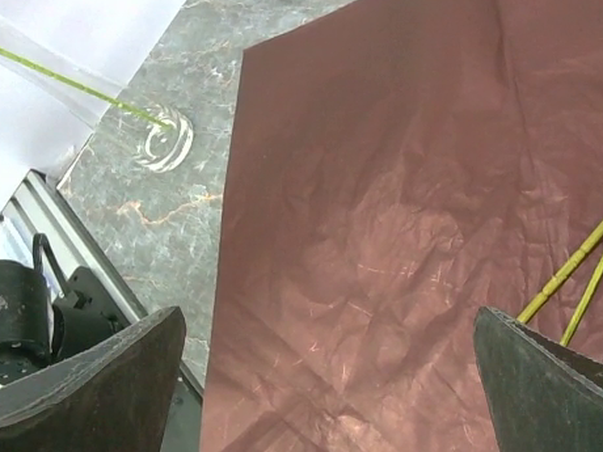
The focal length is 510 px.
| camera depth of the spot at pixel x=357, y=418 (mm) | 345 |
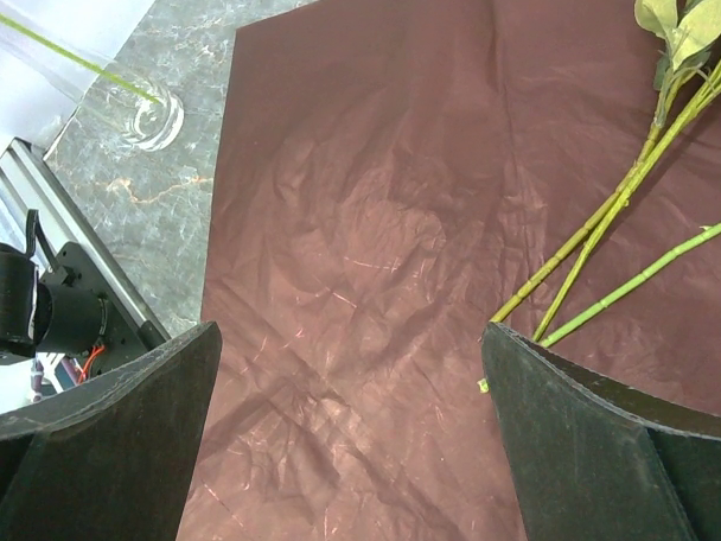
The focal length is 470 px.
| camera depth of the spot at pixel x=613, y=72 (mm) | 315 |
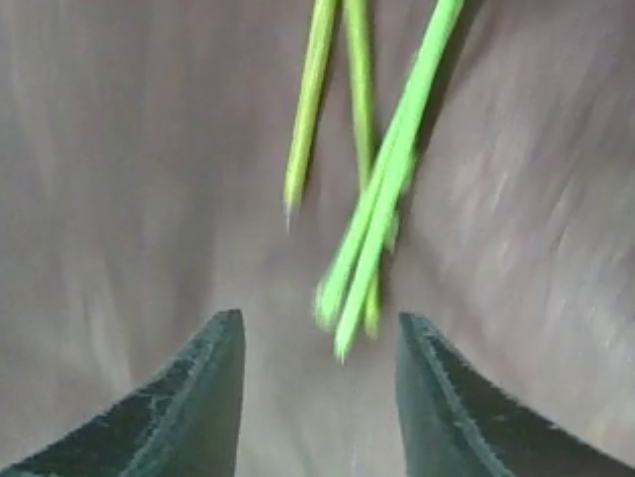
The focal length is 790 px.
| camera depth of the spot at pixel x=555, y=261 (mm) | 196 |
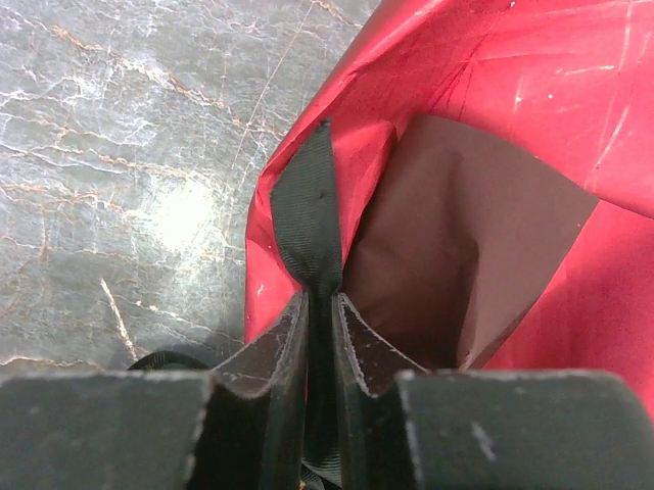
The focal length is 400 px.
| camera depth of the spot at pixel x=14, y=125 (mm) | 171 |
